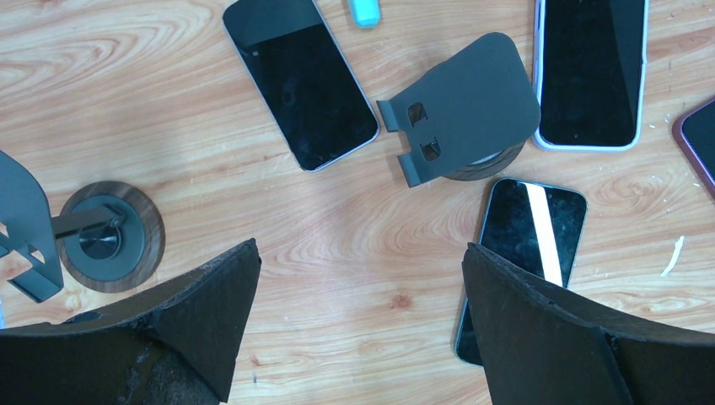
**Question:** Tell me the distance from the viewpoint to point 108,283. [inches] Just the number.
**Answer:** 11.8

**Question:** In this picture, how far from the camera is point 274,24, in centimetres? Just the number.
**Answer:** 28.1

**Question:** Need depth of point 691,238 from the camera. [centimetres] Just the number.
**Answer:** 27.1

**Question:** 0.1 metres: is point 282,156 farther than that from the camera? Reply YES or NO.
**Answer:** YES

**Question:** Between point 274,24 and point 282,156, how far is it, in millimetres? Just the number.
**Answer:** 102

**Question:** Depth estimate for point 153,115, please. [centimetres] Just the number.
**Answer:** 30.0

